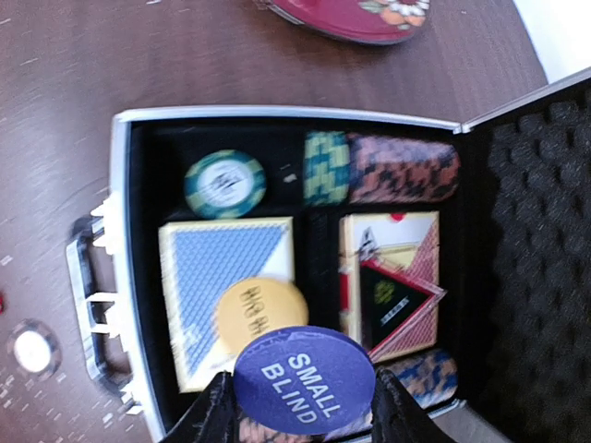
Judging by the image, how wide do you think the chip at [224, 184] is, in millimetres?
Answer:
42 millimetres
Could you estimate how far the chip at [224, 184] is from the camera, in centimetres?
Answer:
15.9 centimetres
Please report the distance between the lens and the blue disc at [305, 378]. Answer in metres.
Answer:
0.086 metres
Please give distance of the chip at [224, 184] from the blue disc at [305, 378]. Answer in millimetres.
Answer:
106 millimetres
